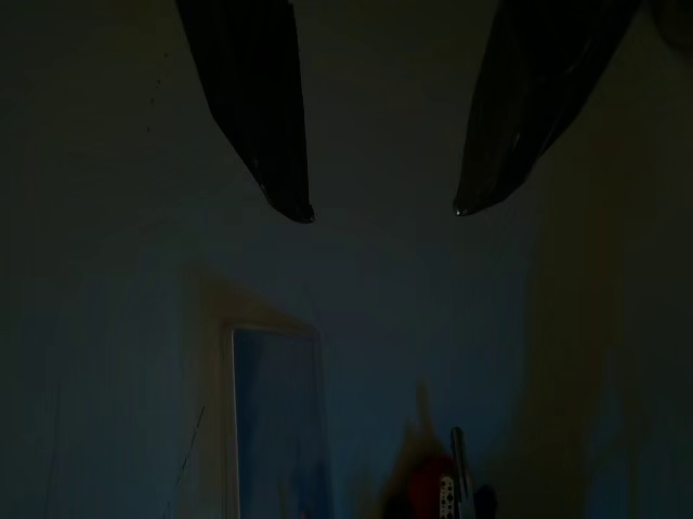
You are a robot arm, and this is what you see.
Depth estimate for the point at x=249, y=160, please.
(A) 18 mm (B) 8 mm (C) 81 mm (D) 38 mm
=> (C)
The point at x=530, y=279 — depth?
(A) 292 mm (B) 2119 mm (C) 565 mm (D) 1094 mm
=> (A)
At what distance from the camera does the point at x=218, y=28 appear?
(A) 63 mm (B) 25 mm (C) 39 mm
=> (A)
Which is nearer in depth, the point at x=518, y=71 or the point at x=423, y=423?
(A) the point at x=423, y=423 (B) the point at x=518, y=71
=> (B)
